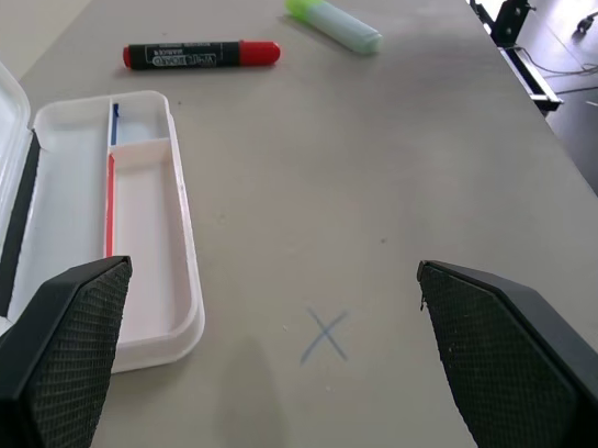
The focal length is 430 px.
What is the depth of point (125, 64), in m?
0.356
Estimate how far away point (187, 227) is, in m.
0.218
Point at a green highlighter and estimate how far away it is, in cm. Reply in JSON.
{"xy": [308, 8], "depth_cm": 39.0}
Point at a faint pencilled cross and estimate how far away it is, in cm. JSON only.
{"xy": [326, 329], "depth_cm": 20.3}
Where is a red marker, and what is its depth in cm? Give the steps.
Pixel: (216, 53)
Edges: (123, 58), (280, 52)
Size in pixels = √((280 - 123)² + (58 - 52)²) = 157 px
True size ≈ 12.8 cm
Depth = focal length · true size / size in pixels = 430 · 12.8 / 157 = 35.1 cm
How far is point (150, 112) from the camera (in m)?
0.301
